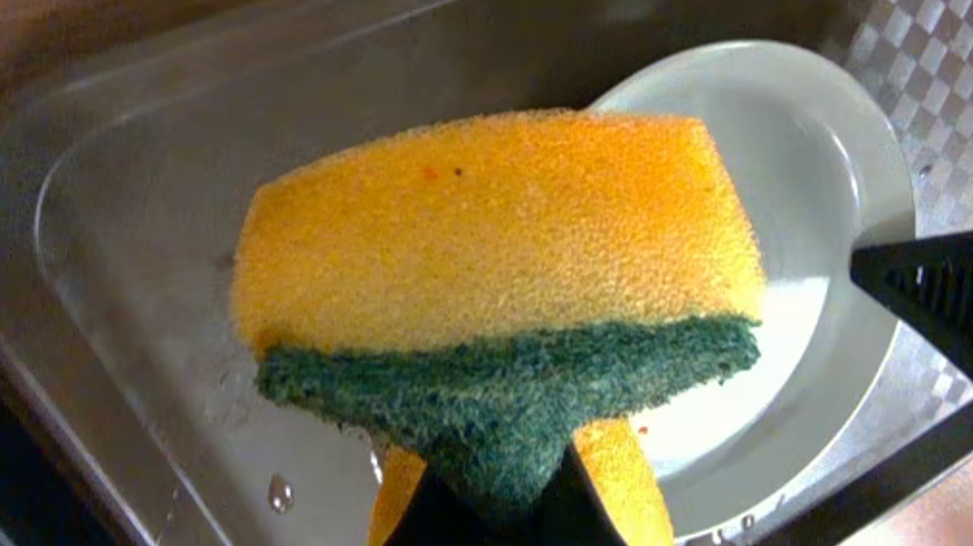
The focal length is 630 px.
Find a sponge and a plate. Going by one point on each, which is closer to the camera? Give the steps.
Sponge: pixel (500, 245), depth ~ 7.1 cm
Plate: pixel (808, 235), depth ~ 25.0 cm
Depths: 7.1 < 25.0
Closer: sponge
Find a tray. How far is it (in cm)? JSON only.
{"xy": [106, 254], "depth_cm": 16.8}
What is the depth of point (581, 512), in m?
0.06
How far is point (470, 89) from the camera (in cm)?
19.1
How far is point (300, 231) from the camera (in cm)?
7.3
